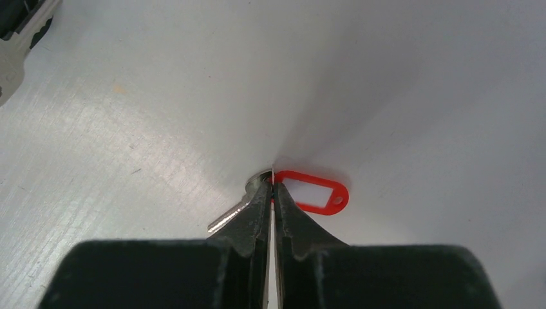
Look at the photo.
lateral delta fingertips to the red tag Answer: Right by 0.039 meters.
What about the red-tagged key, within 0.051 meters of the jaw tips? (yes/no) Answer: Yes.
